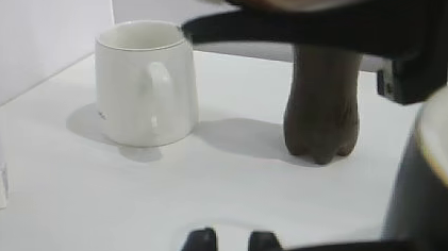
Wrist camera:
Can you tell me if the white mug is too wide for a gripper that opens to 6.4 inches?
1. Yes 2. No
2.
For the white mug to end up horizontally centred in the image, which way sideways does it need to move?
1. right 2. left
1.
